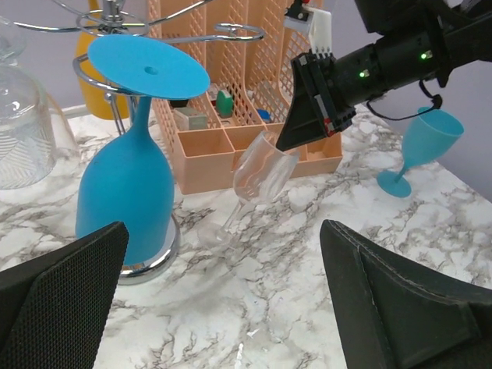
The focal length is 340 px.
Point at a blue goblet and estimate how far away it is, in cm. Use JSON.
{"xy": [434, 131], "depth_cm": 56.5}
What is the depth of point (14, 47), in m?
0.21
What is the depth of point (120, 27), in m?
0.28
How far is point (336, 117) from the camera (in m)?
0.37
